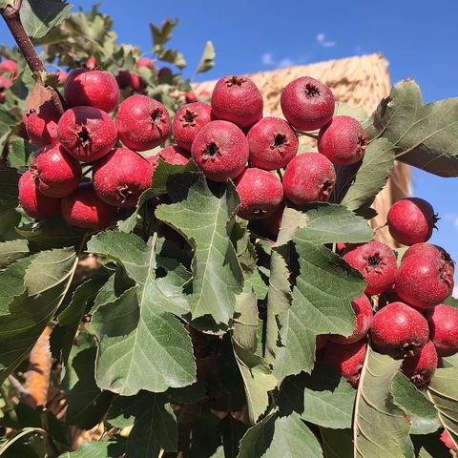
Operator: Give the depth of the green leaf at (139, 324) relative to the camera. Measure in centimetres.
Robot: Around 34.8 centimetres
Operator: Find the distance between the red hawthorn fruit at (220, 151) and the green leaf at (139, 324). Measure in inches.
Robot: Around 3.1 inches
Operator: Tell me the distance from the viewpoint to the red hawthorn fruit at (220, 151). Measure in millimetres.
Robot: Around 355 millimetres
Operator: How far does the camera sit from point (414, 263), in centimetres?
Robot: Around 38.7 centimetres
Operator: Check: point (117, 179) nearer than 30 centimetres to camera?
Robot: Nope
